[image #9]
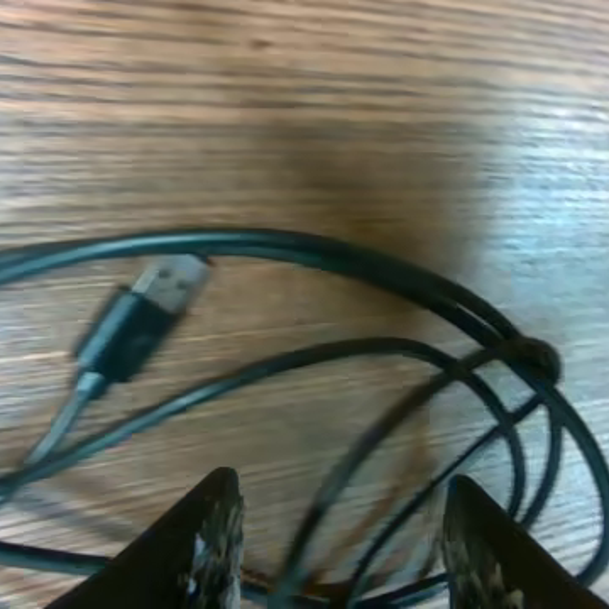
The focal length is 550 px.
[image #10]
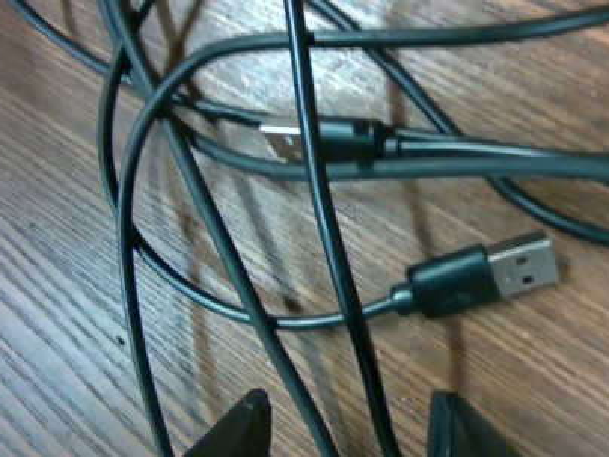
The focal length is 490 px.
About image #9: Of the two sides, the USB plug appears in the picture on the left.
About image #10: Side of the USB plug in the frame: right.
